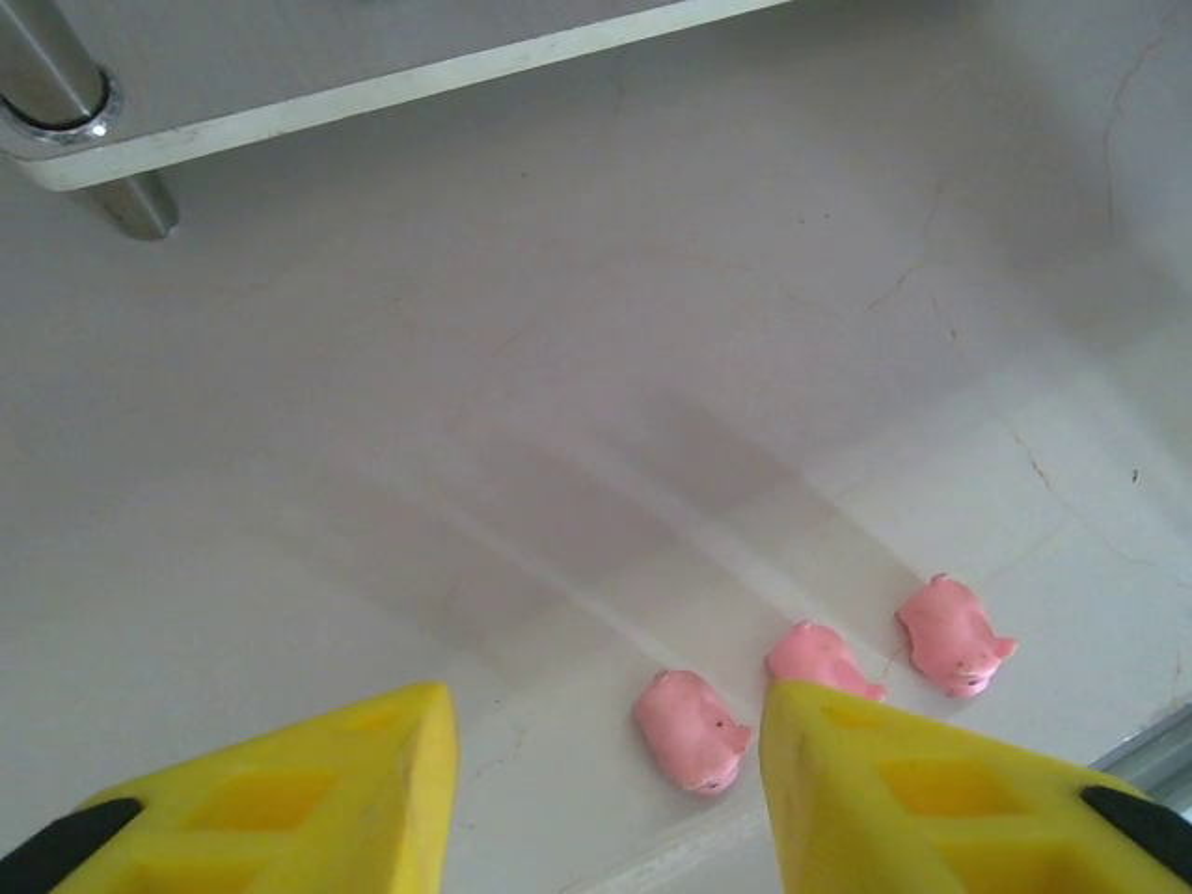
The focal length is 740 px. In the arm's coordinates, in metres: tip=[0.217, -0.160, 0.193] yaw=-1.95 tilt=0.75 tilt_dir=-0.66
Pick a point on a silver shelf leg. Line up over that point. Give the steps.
Silver shelf leg: at (75, 112)
Spot straight below the gripper: (487, 672)
Offset right in the picture: about -0.125 m
Offset up in the picture: about 0.155 m
Picture right, in the arm's axes = (cos(yaw), sin(yaw)) = (cos(-1.95), sin(-1.95)) = (-0.370, -0.929)
Picture up, in the arm's axes = (-sin(yaw), cos(yaw)) = (0.929, -0.370)
Move = offset right * picture right + offset up * picture up = -0.125 * (-0.370, -0.929) + 0.155 * (0.929, -0.370) = (0.190, 0.059) m
New position = tip + move = (0.217, -0.160) + (0.190, 0.059) = (0.407, -0.101) m
Distance to move = sqrt(0.190^2 + 0.059^2) = 0.199 m
Already lined up (within 0.02 m)? 0.199 >= 0.02, so no
